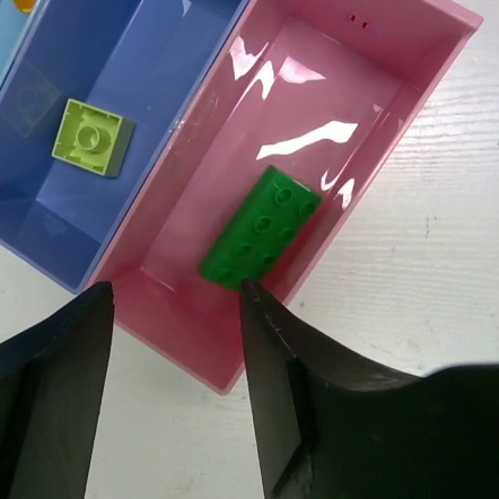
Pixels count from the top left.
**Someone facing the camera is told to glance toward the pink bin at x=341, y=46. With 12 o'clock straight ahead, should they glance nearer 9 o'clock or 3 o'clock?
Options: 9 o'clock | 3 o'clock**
9 o'clock

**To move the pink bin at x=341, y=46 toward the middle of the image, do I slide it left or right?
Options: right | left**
left

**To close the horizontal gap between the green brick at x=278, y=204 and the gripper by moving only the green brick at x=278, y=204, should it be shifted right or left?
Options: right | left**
left

